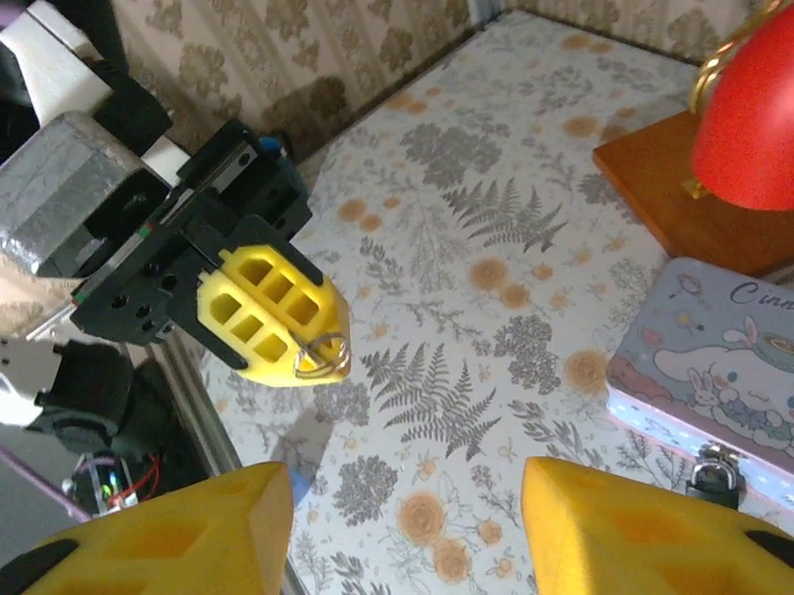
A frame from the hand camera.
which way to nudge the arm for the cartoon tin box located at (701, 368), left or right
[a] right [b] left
a

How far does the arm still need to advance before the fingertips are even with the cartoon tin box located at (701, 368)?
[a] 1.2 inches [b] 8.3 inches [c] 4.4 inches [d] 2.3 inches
b

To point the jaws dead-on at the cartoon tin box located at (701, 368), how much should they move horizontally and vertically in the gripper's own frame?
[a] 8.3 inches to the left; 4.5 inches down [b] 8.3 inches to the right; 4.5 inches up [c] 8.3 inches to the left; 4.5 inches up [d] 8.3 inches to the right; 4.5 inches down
d

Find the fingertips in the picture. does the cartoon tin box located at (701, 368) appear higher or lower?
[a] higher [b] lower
a

